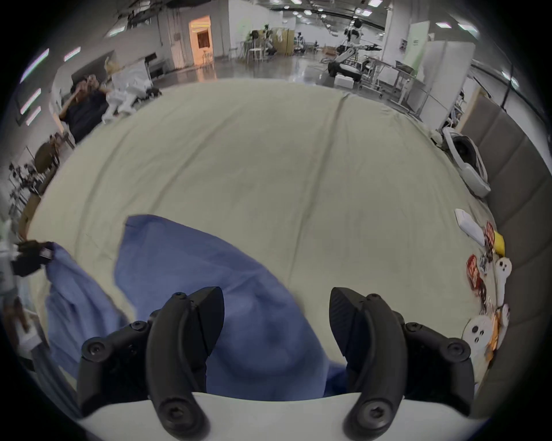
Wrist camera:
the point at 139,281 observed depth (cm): 13.7
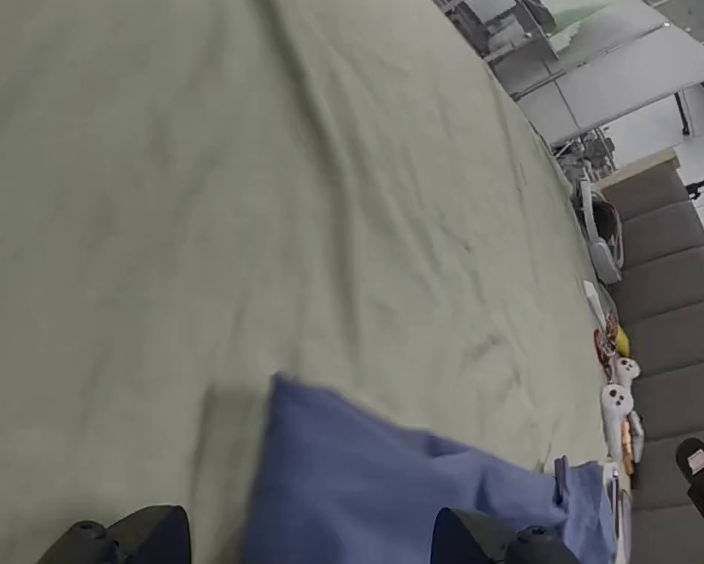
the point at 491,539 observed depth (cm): 8.4
